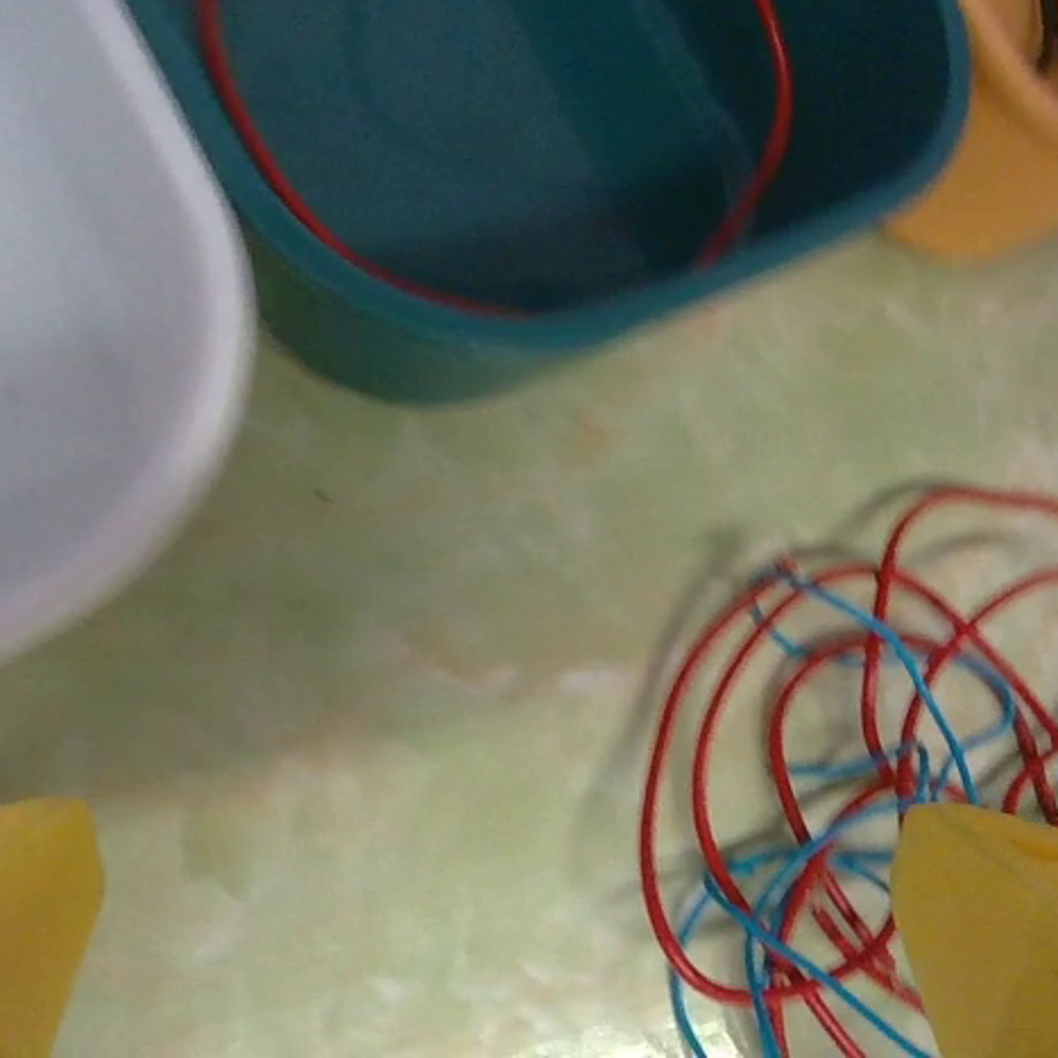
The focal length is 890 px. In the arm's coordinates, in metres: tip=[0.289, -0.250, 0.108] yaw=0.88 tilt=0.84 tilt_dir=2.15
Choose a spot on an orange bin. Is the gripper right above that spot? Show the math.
Orange bin: pixel (1041, 161)
Going straight down, the gripper lands at: (351, 779)
Error right in the image ≈ 0.139 m
Error up in the image ≈ 0.137 m
Image right, in the arm's axes = (cos(yaw), sin(yaw)) = (cos(0.88), sin(0.88)) = (0.637, 0.771)
Image up, in the arm's axes = (-sin(yaw), cos(yaw)) = (-0.771, 0.637)
Move = error right × image right + error up × image up = 0.139 × (0.637, 0.771) + 0.137 × (-0.771, 0.637) = (-0.017, 0.194) m
Goal = tip + move = (0.289, -0.250) + (-0.017, 0.194) = (0.272, -0.056) m
Distance to move = √((-0.017)² + 0.194²) = 0.195 m
Lined up (within 0.02 m)? 0.195 ≥ 0.02, so no
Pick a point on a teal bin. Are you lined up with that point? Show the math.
Teal bin: pixel (526, 141)
Going straight down, the gripper lands at: (351, 779)
Error right in the image ≈ 0.033 m
Error up in the image ≈ 0.153 m
Image right, in the arm's axes = (cos(yaw), sin(yaw)) = (cos(0.88), sin(0.88)) = (0.637, 0.771)
Image up, in the arm's axes = (-sin(yaw), cos(yaw)) = (-0.771, 0.637)
Move = error right × image right + error up × image up = 0.033 × (0.637, 0.771) + 0.153 × (-0.771, 0.637) = (-0.097, 0.123) m
Goal = tip + move = (0.289, -0.250) + (-0.097, 0.123) = (0.192, -0.127) m
Distance to move = √((-0.097)² + 0.123²) = 0.157 m
Lined up (within 0.02 m)? 0.157 ≥ 0.02, so no
